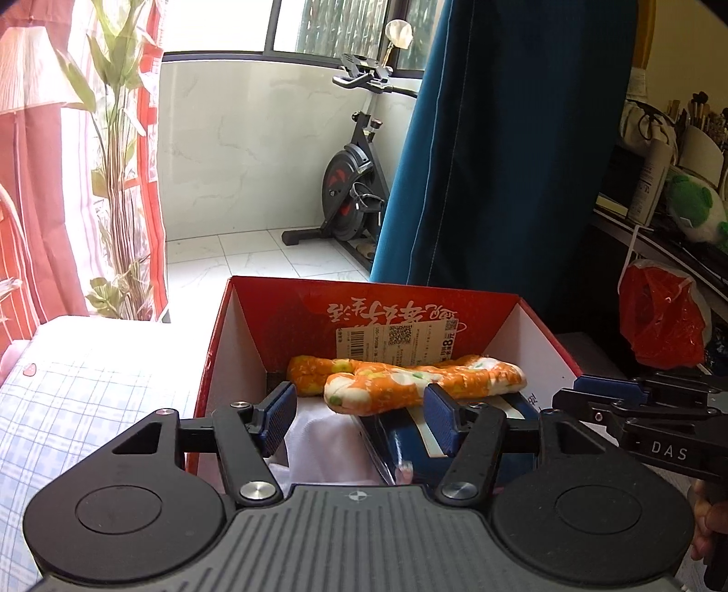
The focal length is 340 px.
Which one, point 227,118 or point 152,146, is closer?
point 152,146

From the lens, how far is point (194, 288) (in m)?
1.374

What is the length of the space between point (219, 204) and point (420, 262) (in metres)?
1.647

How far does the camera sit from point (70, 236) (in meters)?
0.409

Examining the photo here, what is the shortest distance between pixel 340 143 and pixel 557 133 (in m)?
1.723

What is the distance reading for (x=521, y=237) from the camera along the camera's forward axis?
436 mm

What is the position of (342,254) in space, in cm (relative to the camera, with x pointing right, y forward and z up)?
(-11.5, 183.9, 22.3)

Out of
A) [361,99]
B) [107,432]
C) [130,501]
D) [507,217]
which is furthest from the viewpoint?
[361,99]

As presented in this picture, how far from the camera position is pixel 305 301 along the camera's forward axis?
31.4cm

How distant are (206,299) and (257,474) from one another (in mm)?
1414

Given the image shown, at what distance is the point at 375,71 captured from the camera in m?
1.418

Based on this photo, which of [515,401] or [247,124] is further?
[247,124]

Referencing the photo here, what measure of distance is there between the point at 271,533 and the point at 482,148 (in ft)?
1.399

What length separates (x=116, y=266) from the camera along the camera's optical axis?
1.943 feet

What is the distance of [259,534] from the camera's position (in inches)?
1.73

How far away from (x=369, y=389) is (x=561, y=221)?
36.9cm

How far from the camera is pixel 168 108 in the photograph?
1340 mm

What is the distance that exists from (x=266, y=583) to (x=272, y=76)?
197.3cm

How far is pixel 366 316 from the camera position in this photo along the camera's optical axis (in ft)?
1.093

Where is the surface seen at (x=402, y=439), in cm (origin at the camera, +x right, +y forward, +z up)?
(2.5, 20.8, -9.3)

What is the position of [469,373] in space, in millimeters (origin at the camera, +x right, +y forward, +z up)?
(83, 258, -61)

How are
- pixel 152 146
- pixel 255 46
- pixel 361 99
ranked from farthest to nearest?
pixel 361 99 → pixel 255 46 → pixel 152 146

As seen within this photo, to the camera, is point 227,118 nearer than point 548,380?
No
